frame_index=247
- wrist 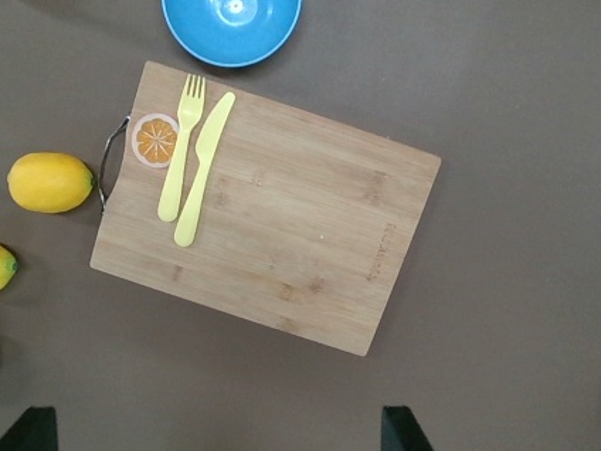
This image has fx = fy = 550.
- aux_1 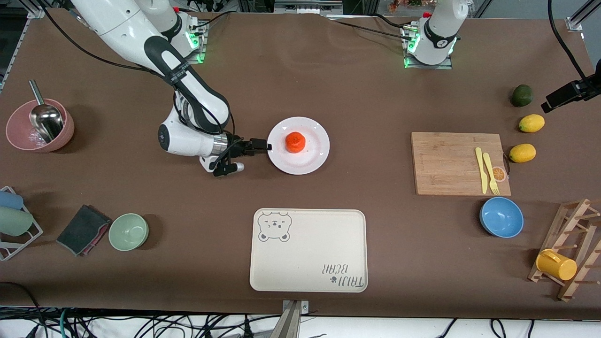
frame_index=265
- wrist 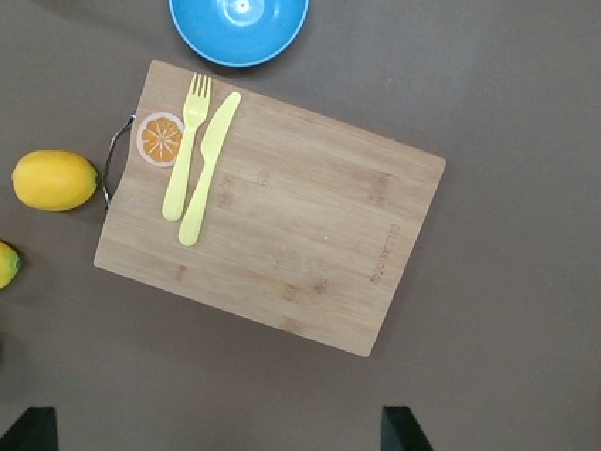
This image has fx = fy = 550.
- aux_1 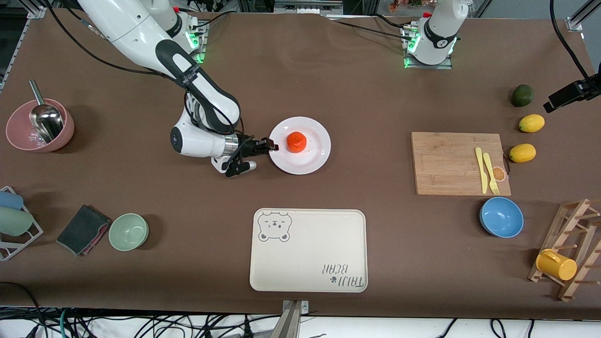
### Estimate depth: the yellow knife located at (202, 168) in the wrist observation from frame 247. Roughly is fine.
58 cm

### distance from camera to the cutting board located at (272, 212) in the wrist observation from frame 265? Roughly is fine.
60 cm

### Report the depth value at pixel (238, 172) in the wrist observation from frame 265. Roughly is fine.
59 cm

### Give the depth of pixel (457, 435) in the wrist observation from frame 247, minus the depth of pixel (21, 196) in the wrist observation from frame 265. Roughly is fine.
12 cm

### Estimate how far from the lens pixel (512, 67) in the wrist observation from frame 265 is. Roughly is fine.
59 cm

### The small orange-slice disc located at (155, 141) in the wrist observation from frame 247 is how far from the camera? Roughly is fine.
57 cm

